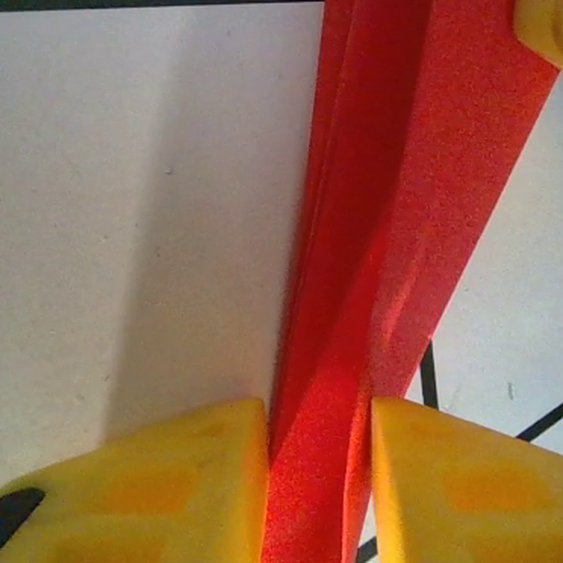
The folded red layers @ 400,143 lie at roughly 9.4 centimeters from the camera.
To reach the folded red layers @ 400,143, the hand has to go right.
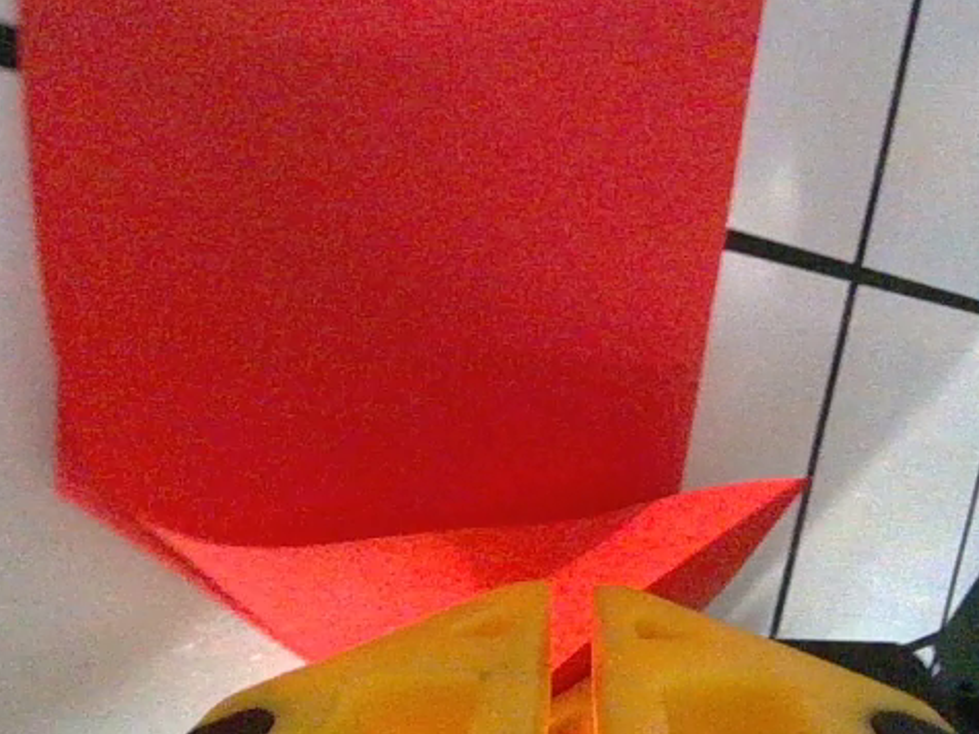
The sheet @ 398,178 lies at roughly 9.9 centimeters from the camera.
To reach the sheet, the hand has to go left.
